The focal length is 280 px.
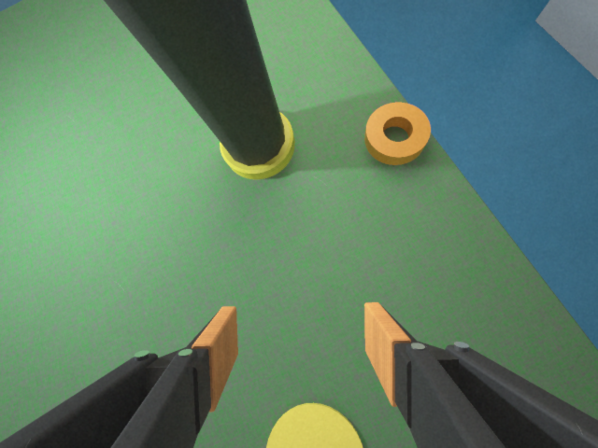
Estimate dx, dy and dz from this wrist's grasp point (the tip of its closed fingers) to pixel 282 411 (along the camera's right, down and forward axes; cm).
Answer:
(-1.7, 12.7, 12.5)

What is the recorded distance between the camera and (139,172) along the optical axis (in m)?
0.366

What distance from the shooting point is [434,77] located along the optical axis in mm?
1340

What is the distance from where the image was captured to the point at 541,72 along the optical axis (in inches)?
50.25

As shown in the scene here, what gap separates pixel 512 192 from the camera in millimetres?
1160

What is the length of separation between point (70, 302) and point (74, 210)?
0.117m

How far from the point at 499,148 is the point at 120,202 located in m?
1.417

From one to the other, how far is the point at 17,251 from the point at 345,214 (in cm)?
41.7

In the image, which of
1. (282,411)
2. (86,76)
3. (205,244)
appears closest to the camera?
(282,411)

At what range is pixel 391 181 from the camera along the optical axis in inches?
12.55

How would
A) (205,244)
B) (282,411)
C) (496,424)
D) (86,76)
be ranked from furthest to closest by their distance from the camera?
1. (86,76)
2. (205,244)
3. (282,411)
4. (496,424)

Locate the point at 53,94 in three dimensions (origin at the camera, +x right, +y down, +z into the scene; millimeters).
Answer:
(-367, -193, 421)

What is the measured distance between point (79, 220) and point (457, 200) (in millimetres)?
455

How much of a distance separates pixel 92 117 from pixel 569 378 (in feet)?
2.053

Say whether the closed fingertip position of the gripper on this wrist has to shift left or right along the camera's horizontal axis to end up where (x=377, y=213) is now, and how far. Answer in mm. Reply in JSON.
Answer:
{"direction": "right", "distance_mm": 86}

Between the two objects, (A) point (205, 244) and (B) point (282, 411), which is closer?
(B) point (282, 411)

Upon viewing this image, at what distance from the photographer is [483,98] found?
4.203ft

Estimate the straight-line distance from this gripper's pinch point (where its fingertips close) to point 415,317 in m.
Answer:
0.178

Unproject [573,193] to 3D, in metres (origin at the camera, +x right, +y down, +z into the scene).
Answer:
(1.099, -0.122, 1.128)

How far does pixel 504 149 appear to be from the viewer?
1.209 meters

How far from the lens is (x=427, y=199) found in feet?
1.011

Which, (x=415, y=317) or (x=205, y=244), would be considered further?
(x=205, y=244)

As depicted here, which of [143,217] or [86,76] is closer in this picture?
[143,217]

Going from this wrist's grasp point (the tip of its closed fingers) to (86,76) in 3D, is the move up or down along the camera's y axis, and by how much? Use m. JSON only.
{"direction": "up", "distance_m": 0.278}

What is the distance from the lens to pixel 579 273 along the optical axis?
3.459ft

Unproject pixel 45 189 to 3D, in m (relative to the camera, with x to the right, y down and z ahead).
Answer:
(-0.342, -0.047, 0.379)

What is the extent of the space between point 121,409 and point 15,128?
528 mm
